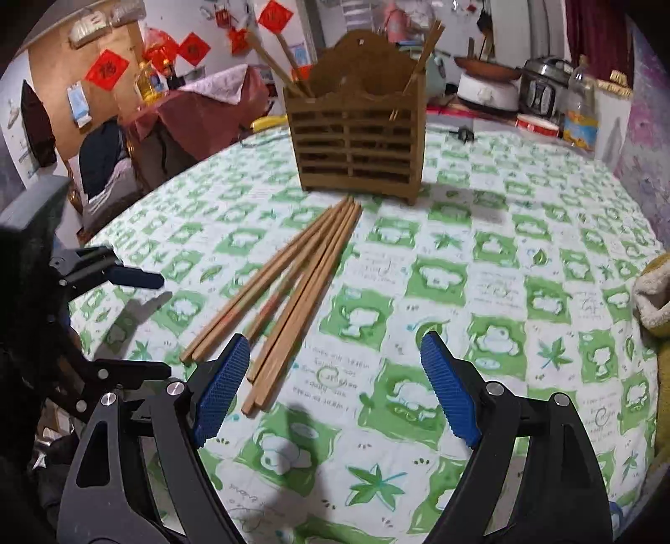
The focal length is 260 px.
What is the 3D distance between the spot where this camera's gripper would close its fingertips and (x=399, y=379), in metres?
0.044

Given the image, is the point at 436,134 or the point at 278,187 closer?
the point at 278,187

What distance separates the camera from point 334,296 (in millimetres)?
182

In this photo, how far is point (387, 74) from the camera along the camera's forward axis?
223 mm

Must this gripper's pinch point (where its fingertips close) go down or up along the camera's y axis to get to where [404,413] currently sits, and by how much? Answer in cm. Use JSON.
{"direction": "down", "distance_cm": 4.0}

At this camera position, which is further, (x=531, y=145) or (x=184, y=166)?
(x=184, y=166)

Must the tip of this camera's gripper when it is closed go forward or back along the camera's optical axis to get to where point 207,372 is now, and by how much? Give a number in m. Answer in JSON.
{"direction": "back", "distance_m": 0.049}

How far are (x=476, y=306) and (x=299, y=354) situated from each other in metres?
0.122

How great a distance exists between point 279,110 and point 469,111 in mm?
2412

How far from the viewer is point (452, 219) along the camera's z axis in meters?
0.231

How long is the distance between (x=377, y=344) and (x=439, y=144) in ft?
1.327

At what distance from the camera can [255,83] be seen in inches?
61.09

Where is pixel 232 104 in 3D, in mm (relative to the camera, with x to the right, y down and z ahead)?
(-734, -1153, 1453)

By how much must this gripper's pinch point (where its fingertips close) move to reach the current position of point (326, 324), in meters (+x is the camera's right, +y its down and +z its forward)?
(-0.007, 0.001, 0.037)

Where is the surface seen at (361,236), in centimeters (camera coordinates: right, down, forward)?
(2.3, -2.8, 23.0)

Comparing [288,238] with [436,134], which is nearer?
[288,238]

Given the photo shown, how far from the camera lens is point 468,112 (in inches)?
25.82

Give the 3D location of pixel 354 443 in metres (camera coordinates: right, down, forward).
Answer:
(0.009, 0.089, 0.107)

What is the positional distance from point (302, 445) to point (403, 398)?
5.9 centimetres

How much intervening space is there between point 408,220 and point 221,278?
182 millimetres

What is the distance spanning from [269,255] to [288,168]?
20.5 centimetres

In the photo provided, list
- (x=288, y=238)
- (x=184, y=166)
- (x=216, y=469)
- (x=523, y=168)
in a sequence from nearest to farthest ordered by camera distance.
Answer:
(x=216, y=469) < (x=288, y=238) < (x=523, y=168) < (x=184, y=166)

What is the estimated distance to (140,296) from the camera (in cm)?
20.2

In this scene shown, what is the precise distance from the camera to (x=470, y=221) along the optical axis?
22.5cm

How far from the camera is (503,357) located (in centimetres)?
12.6

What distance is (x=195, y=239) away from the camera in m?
0.262

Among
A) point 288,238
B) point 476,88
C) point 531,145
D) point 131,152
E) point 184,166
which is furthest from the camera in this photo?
point 184,166
